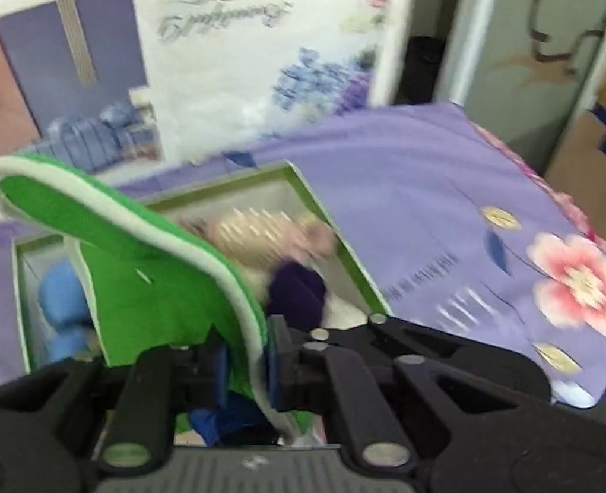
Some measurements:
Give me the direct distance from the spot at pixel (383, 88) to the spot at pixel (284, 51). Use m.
0.198 m

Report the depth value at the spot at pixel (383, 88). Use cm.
59.5 cm

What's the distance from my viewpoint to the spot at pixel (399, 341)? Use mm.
179 mm

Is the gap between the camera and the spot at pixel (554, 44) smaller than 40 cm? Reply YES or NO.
NO

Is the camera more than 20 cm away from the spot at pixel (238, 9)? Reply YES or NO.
YES

